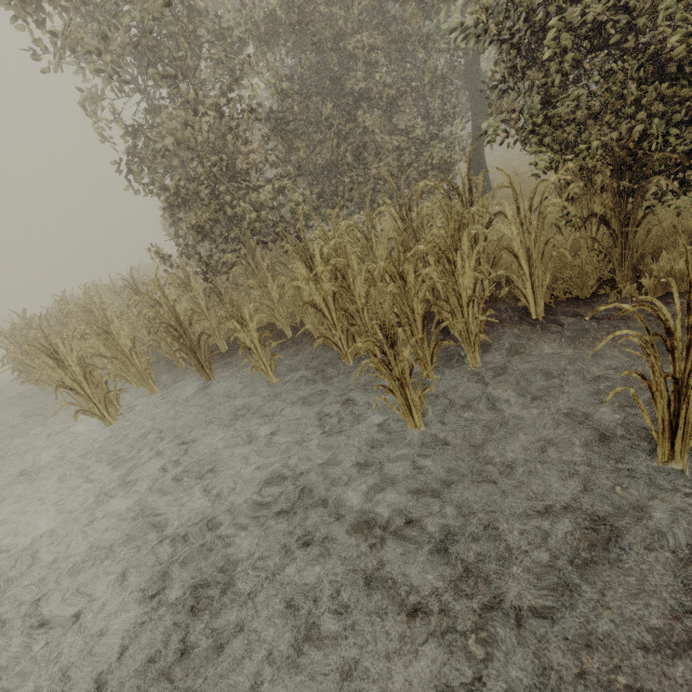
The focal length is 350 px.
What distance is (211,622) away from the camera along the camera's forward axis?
7.50 feet

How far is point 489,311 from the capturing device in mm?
3662

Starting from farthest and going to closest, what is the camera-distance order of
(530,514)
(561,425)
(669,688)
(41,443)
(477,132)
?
(477,132)
(41,443)
(561,425)
(530,514)
(669,688)

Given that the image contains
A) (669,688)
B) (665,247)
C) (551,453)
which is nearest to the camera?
(669,688)

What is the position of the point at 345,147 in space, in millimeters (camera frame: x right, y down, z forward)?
(-13, -4637, 8086)

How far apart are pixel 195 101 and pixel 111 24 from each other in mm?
1366

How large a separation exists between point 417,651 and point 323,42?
8.54m

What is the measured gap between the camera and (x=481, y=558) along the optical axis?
2066 mm

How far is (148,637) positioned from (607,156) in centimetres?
593

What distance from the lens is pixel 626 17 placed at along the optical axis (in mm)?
3186

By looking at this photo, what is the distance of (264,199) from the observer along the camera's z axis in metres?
6.77

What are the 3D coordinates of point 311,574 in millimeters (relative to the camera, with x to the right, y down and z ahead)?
(-230, 1543, 2334)

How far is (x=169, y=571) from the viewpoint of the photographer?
2764 millimetres

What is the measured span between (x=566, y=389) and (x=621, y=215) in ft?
7.21

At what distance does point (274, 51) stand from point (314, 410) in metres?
7.89

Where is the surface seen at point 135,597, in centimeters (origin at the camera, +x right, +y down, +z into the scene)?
(-162, 193, 266)

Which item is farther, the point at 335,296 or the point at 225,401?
the point at 225,401

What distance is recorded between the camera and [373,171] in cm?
795

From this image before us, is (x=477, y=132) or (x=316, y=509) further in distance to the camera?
(x=477, y=132)

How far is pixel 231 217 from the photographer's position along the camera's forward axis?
22.1 feet

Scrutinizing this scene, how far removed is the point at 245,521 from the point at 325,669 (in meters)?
1.34

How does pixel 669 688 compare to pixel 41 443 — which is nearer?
pixel 669 688

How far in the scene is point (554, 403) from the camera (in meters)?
2.91
